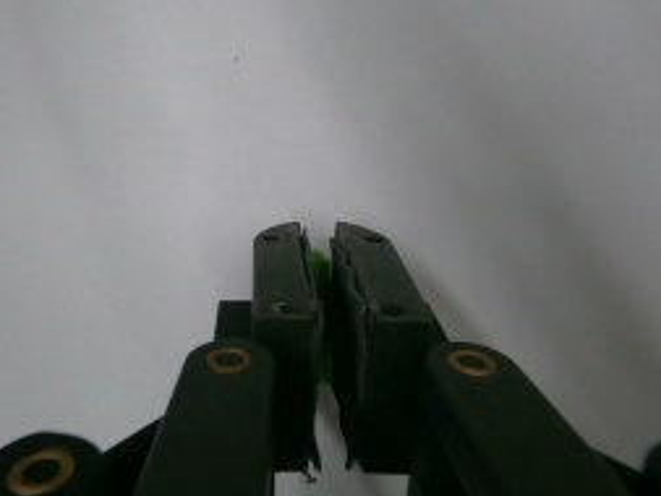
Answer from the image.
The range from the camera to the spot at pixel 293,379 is 0.07 m.
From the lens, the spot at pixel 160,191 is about 0.12 m away.
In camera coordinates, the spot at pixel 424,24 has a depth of 0.13 m.
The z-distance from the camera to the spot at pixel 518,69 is 0.13 m.
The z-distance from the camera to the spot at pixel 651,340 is 0.11 m.
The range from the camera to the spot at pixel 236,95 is 0.13 m.
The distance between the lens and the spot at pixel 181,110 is 0.13 m.
